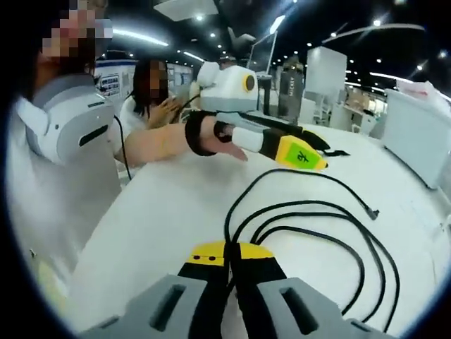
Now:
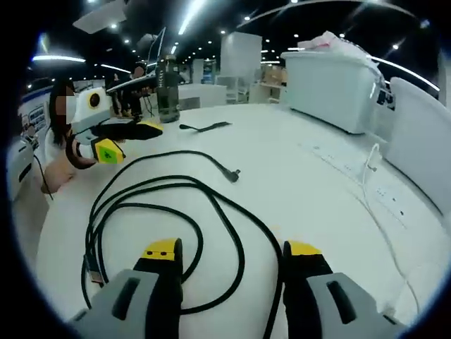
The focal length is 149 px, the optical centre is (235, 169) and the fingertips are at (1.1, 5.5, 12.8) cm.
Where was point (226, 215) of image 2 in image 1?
[380, 258]
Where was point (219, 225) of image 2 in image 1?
[373, 266]
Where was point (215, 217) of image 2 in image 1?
[371, 258]
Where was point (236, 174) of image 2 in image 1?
[376, 214]
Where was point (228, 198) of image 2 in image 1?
[379, 241]
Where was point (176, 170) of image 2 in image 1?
[327, 197]
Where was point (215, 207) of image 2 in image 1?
[370, 248]
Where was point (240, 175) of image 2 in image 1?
[375, 215]
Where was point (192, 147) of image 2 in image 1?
[329, 172]
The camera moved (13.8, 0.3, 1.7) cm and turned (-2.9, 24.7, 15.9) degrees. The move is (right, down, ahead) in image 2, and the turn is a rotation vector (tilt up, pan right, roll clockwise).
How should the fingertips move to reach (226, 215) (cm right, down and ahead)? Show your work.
Match in image 1: (380, 258)
Lens distortion: too large to triangulate
Estimated depth ≈ 15.0 cm
Right of the camera = (x - centre x) · depth / focal length = (226 - 235) · 15.0 / 149 = -0.9 cm
Down from the camera = (y - centre y) · depth / focal length = (215 - 169) · 15.0 / 149 = 4.6 cm
Offset = (right, down, depth) - fingertips = (-0.9, 4.6, 15.0) - (1.1, 5.5, 12.8) = (-2.0, -0.9, 2.2) cm
Between the fingers? no
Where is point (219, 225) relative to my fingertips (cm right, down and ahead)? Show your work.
Match in image 1: (373, 266)
Lens distortion: too large to triangulate
Estimated depth ≈ 13.9 cm
Right of the camera ≈ -1.6 cm
Down from the camera ≈ 5.4 cm
Offset = (right, down, depth) - fingertips = (-1.6, 5.4, 13.9) - (1.1, 5.5, 12.8) = (-2.7, -0.1, 1.1) cm
Between the fingers? maybe
